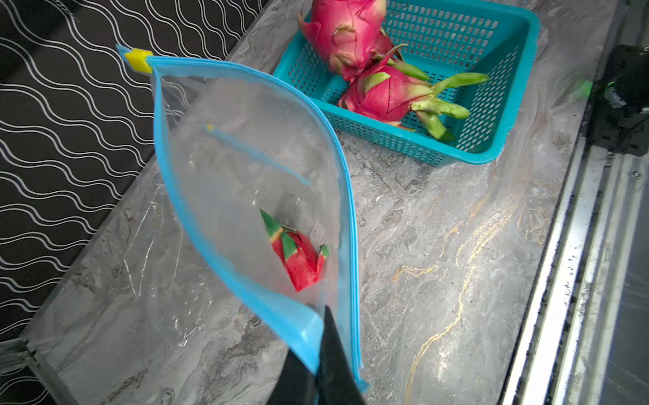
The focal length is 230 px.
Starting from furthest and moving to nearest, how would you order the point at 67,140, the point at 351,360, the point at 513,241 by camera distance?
1. the point at 67,140
2. the point at 513,241
3. the point at 351,360

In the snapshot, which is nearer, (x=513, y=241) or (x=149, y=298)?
(x=513, y=241)

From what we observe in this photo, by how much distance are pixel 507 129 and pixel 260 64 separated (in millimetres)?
505

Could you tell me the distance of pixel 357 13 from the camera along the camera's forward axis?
0.292 metres

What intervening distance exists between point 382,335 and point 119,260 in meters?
0.497

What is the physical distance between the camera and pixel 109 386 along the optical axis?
14.73 inches

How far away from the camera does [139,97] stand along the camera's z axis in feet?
1.523

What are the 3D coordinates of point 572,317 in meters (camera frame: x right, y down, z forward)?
(0.339, 0.159, 0.305)

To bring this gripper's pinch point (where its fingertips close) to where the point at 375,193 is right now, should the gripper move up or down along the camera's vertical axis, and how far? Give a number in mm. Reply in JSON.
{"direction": "up", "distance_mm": 47}

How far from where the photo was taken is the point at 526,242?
34.0cm

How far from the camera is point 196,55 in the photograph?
0.525 metres

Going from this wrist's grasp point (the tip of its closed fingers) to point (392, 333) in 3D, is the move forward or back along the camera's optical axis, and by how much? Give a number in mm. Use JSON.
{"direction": "forward", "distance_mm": 237}

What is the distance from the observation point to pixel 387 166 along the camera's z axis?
16.21 inches

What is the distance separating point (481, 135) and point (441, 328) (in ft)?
0.877

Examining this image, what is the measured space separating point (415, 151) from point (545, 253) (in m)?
0.232

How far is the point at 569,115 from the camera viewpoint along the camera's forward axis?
387 millimetres

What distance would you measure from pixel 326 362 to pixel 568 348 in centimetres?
42.0

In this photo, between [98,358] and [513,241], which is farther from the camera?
[98,358]

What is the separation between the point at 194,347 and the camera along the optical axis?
370mm

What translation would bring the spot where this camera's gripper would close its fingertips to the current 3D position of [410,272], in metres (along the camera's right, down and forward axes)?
(0.140, 0.068, 0.257)

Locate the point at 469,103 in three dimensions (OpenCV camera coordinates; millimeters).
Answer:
(267, -148, 404)

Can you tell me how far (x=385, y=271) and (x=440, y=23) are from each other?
0.407 m

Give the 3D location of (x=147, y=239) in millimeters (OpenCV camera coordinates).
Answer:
(-336, 87, 443)

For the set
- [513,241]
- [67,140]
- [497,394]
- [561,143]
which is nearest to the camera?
[497,394]

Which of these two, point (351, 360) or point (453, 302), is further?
point (453, 302)

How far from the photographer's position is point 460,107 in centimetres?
35.8

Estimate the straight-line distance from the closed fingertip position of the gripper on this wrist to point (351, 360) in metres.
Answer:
0.061
